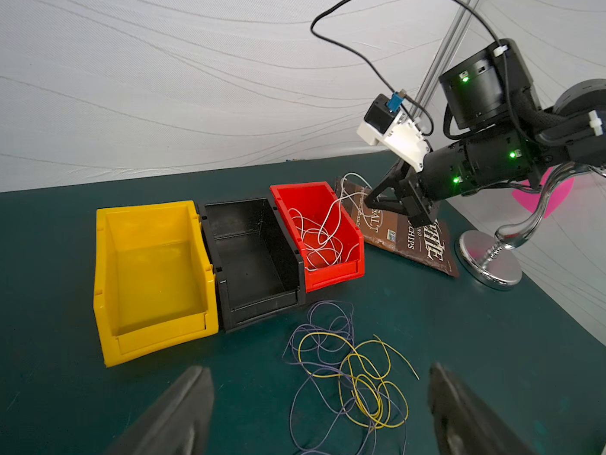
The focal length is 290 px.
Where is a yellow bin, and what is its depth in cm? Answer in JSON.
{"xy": [155, 306], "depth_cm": 39.2}
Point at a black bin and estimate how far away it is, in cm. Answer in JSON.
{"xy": [256, 259], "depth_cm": 49.0}
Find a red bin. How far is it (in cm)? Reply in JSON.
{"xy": [308, 200], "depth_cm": 56.7}
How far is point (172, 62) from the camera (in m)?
0.48
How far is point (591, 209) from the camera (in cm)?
60.2
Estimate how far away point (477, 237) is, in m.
0.69
